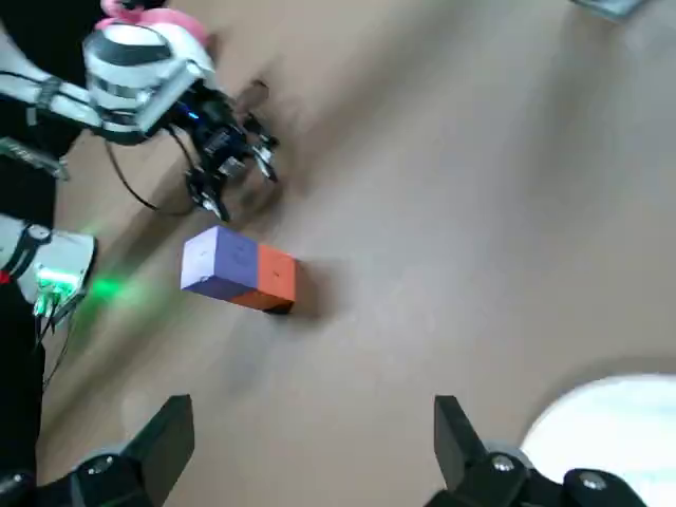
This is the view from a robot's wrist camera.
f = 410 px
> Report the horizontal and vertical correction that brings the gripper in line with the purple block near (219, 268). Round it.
left by 12 cm and up by 1 cm
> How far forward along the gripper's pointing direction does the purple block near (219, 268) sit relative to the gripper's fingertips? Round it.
28 cm
